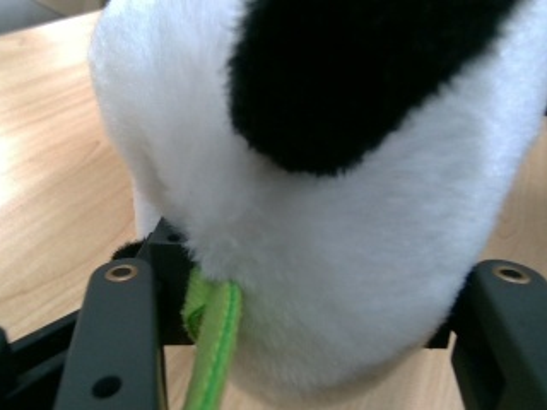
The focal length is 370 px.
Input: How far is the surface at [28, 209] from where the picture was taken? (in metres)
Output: Roughly 0.211 m.
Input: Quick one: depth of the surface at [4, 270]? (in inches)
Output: Close to 7.2 in.
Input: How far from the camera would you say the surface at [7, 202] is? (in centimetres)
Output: That's 21.2 cm.
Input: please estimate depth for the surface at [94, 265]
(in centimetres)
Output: Maybe 19.6 cm.
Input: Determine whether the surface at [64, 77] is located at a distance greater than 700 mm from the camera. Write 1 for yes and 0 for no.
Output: 0
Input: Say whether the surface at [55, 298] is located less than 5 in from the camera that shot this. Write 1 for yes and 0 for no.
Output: 0
